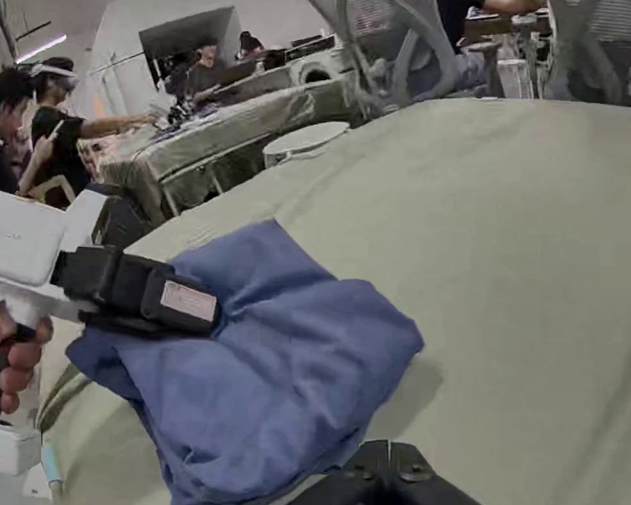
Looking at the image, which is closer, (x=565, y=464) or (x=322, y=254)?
(x=565, y=464)

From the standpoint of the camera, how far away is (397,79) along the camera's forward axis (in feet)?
3.895

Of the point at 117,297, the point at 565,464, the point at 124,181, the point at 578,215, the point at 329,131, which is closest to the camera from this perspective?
the point at 565,464

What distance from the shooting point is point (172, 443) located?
0.540 feet

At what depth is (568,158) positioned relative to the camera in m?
0.425

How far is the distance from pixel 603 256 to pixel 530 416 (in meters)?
0.175

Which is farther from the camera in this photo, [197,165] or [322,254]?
[197,165]

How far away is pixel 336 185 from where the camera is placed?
57.5cm

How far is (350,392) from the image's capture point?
0.181m

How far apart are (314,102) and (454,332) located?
1.728 metres

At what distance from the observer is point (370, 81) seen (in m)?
1.245

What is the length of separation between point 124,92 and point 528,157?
5576mm

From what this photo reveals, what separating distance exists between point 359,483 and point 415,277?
0.793 ft

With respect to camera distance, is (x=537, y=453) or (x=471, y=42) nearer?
(x=537, y=453)

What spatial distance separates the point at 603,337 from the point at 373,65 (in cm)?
125.5

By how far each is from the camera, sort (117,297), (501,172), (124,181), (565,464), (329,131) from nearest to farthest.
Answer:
(565,464) < (117,297) < (501,172) < (329,131) < (124,181)

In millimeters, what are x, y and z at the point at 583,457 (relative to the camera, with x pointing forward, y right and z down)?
(127, 130, 103)

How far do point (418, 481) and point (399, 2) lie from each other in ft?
4.266

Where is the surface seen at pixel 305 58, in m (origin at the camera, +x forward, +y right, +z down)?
(2.411, -0.124, -1.378)

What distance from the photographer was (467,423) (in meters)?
0.173

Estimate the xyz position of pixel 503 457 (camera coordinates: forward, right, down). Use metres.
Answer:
(0.148, 0.092, 0.105)

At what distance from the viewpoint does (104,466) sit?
0.228m

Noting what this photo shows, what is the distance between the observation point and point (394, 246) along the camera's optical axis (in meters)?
0.361
